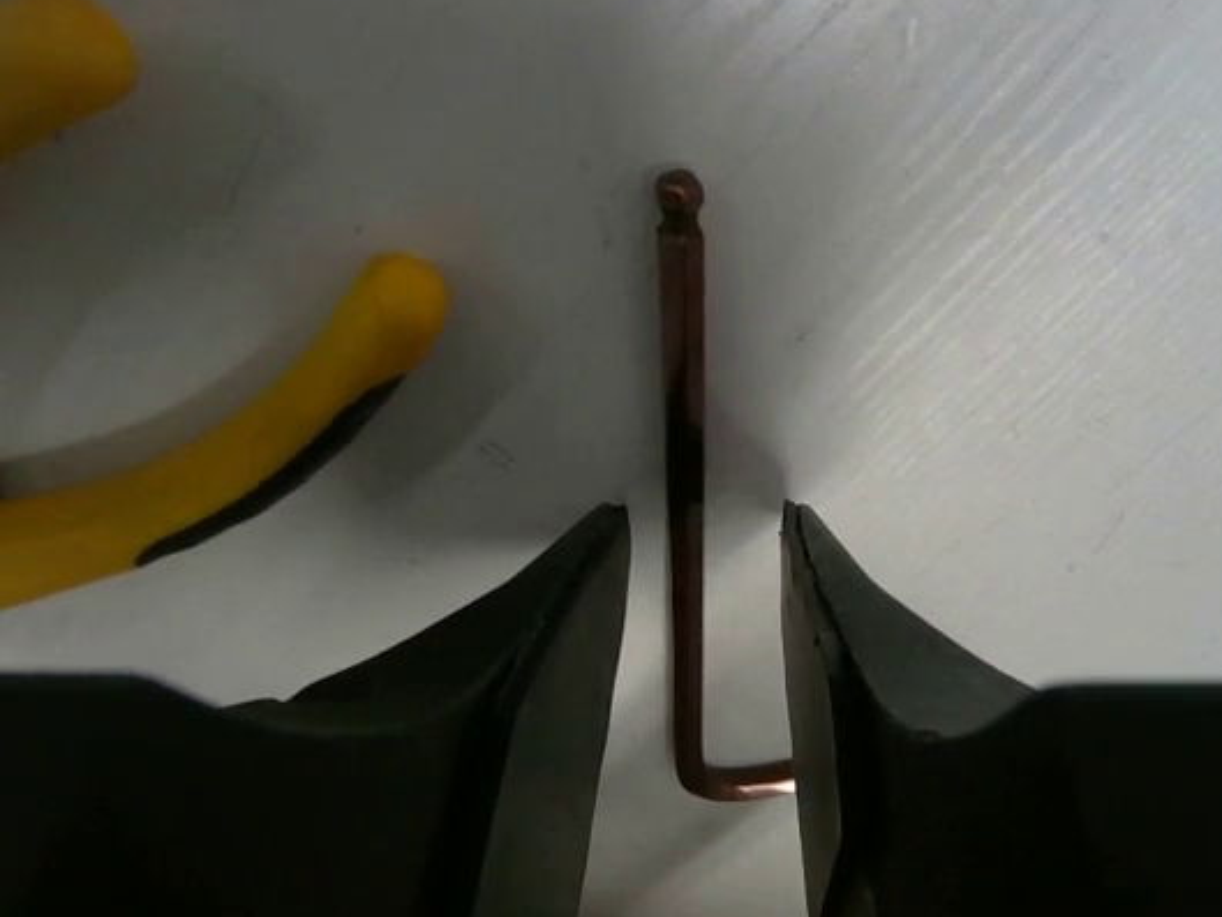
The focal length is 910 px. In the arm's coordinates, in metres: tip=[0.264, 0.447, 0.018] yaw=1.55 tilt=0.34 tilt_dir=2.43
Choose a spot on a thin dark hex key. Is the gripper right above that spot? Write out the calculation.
Thin dark hex key: pixel (680, 192)
Going straight down, the gripper lands at: (701, 520)
Offset right in the image ~ -0.002 m
Offset up in the image ~ 0.058 m
Image right, in the arm's axes = (cos(yaw), sin(yaw)) = (cos(1.55), sin(1.55)) = (0.021, 1.000)
Image up, in the arm's axes = (-sin(yaw), cos(yaw)) = (-1.000, 0.021)
Move = offset right * image right + offset up * image up = -0.002 * (0.021, 1.000) + 0.058 * (-1.000, 0.021) = (-0.058, -0.001) m
Goal = tip + move = (0.264, 0.447) + (-0.058, -0.001) = (0.206, 0.446) m
Distance to move = sqrt((-0.058)**2 + (-0.001)**2) = 0.058 m
Lined up (within 0.02 m)? 0.058 >= 0.02, so no
